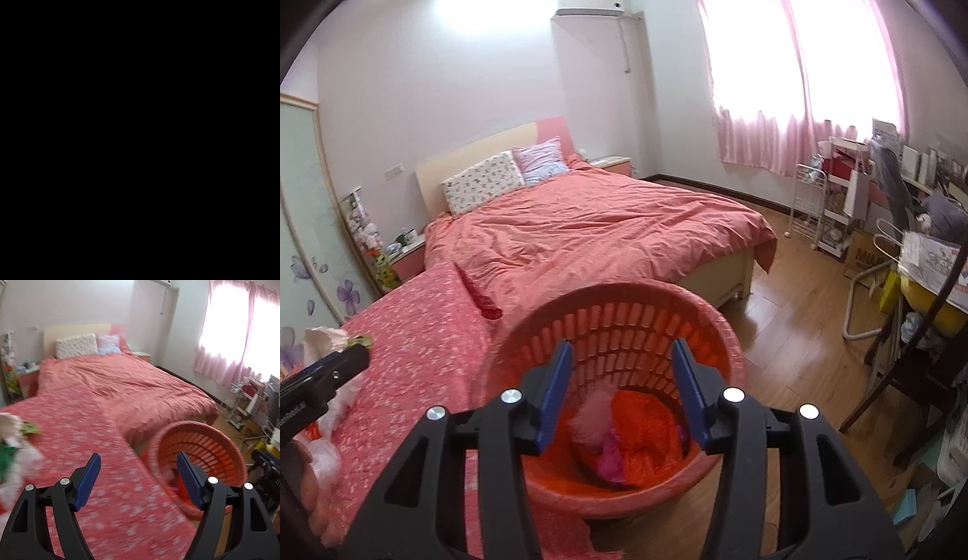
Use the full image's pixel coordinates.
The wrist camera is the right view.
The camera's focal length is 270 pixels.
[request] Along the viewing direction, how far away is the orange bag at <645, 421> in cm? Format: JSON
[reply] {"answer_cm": 33.8}
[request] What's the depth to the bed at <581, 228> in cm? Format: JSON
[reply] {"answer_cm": 115.4}
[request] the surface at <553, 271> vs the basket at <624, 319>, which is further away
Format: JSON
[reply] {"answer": "surface at <553, 271>"}
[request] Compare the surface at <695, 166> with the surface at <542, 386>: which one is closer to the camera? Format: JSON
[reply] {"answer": "surface at <542, 386>"}
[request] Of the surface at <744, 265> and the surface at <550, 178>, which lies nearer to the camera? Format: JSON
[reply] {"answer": "surface at <744, 265>"}
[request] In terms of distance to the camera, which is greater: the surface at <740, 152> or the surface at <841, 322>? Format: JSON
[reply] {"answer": "surface at <740, 152>"}
